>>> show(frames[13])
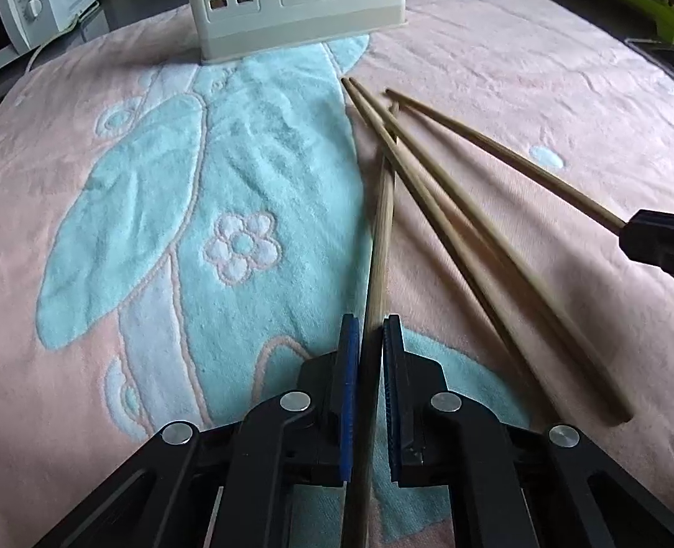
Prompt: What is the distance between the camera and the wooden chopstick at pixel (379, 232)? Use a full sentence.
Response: The range from the camera to the wooden chopstick at pixel (379, 232) is 164mm.

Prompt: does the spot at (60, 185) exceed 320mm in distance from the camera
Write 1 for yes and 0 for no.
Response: 0

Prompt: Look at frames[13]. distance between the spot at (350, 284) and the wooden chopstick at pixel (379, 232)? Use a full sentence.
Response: The direct distance between the spot at (350, 284) and the wooden chopstick at pixel (379, 232) works out to 27mm.

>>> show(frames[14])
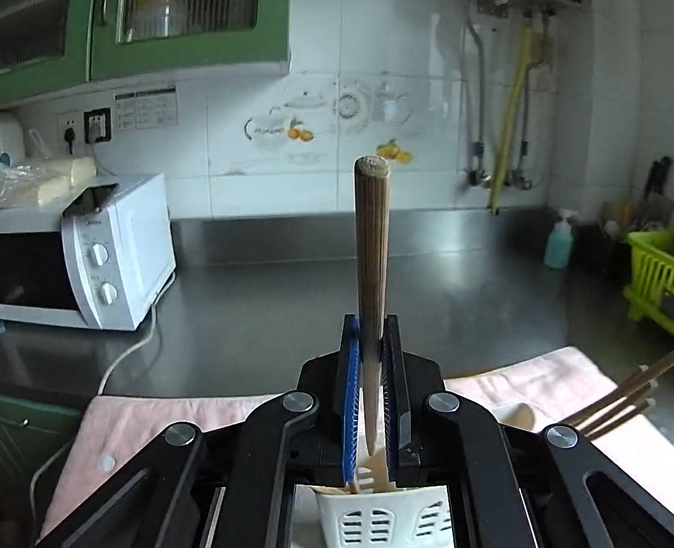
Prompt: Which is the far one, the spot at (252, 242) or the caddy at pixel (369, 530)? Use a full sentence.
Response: In this photo, of the spot at (252, 242) and the caddy at pixel (369, 530), the more distant one is the spot at (252, 242).

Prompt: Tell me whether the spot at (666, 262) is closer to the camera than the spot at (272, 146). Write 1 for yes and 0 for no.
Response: 1

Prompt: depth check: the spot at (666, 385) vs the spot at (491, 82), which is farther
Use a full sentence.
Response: Of the pair the spot at (666, 385) and the spot at (491, 82), the one farther out is the spot at (491, 82).

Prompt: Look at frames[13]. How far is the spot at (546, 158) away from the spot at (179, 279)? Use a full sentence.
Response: Between the spot at (546, 158) and the spot at (179, 279), the distance is 204mm.

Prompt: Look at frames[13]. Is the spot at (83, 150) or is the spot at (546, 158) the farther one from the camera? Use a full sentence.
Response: Measured from the camera, the farther of the spot at (83, 150) and the spot at (546, 158) is the spot at (83, 150).

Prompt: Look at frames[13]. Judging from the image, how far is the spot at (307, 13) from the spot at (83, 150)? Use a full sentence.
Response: Going straight from the spot at (307, 13) to the spot at (83, 150) covers 210mm.

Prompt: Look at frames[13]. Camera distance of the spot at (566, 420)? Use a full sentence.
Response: As far as I can tell, the spot at (566, 420) is 114mm from the camera.

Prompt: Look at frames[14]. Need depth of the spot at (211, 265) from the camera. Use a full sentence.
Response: The image puts the spot at (211, 265) at a depth of 976mm.

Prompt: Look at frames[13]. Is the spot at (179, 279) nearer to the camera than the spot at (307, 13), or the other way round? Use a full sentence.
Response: For the spot at (307, 13) versus the spot at (179, 279), closer to the camera is the spot at (179, 279).

